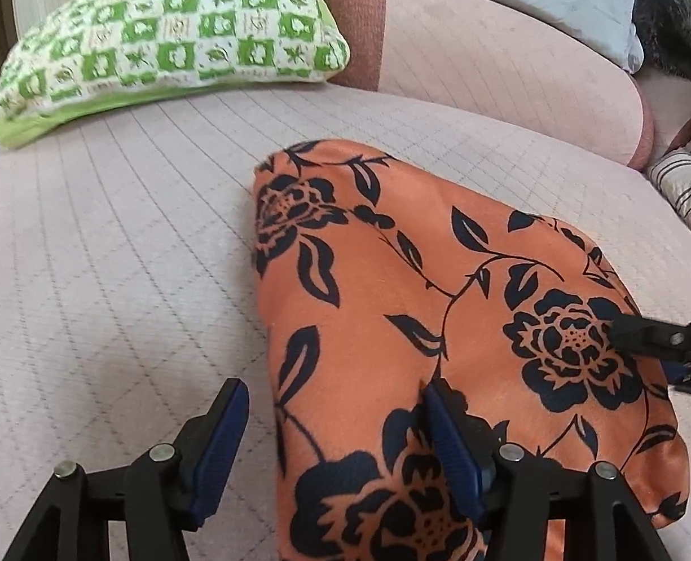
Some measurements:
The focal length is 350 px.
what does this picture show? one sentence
Black gripper fingers reach toward a folded orange cloth with a dark floral print lying on a pale quilted surface, with a green and white patterned pillow behind it.

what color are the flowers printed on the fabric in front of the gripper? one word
Black

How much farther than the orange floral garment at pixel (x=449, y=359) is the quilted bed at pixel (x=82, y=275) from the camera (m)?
0.056

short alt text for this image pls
Gripper over floral fabric on quilted surface

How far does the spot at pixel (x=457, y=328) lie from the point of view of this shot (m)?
0.153

